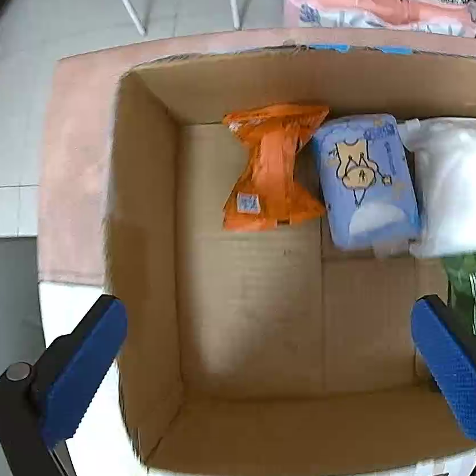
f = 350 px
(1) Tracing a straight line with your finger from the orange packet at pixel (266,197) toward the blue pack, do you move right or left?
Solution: Right.
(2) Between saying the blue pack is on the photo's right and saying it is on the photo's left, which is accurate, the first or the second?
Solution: The first.
